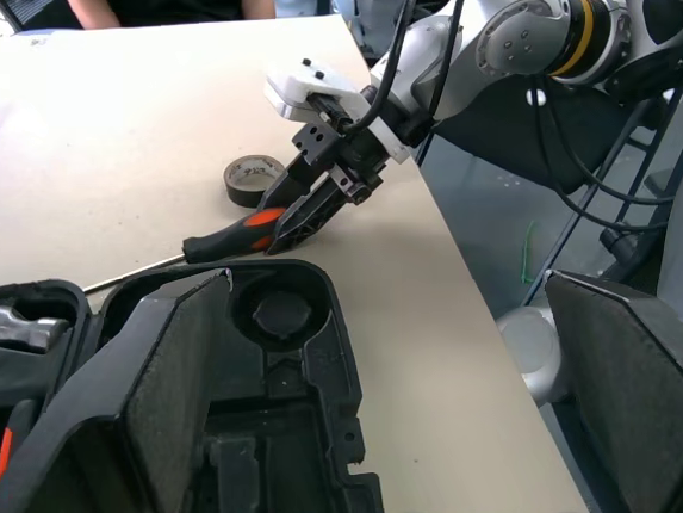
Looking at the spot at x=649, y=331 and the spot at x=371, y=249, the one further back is the spot at x=371, y=249.
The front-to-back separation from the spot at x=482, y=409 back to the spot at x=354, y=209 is 0.120 m.
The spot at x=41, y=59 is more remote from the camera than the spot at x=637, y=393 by 0.512 m.
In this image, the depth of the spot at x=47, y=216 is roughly 0.380 m.
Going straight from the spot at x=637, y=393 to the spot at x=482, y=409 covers 0.206 m.
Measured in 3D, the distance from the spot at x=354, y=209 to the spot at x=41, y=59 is 0.475 m.
